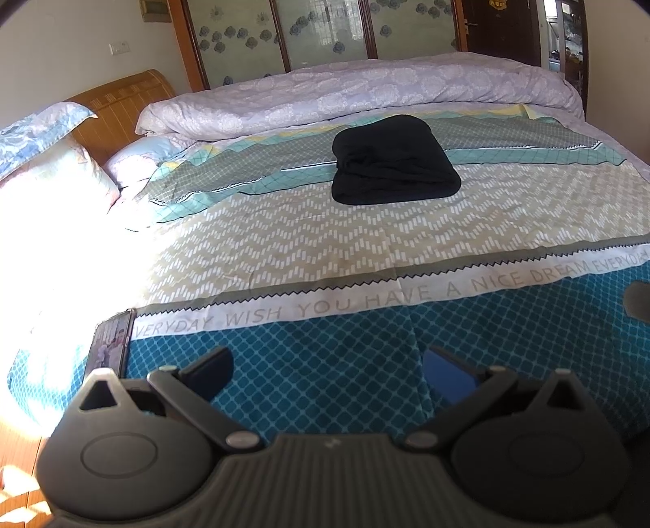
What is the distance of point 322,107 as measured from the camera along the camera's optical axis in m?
0.92

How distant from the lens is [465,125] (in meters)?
0.64

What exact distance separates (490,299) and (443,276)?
0.189ft

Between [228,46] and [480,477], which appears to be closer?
[480,477]

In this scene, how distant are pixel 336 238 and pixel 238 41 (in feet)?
7.17

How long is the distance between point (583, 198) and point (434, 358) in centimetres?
49.3

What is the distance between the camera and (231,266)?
392 mm

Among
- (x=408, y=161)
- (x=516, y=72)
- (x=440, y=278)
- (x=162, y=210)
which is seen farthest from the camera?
(x=516, y=72)

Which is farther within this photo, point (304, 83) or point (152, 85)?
point (152, 85)

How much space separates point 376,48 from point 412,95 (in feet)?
4.09

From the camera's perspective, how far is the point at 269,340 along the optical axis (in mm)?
283

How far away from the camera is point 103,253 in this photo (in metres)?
0.51

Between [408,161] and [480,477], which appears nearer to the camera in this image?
[480,477]

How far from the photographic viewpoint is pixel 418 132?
1.535 ft

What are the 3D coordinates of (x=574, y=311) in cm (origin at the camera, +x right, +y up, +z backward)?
(24.6, -3.1, -23.4)

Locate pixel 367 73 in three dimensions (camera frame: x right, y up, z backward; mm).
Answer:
(133, 780, -942)

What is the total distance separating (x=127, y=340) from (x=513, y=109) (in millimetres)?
1131

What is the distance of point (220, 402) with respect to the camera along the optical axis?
236 millimetres

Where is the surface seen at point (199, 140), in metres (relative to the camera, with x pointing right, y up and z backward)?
(-0.526, 0.553, -1.026)

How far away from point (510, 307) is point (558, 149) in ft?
1.86

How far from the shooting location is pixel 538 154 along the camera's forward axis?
1.696 feet

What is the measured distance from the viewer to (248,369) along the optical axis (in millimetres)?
262

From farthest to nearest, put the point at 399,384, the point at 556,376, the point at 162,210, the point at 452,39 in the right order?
the point at 452,39 > the point at 162,210 > the point at 399,384 > the point at 556,376
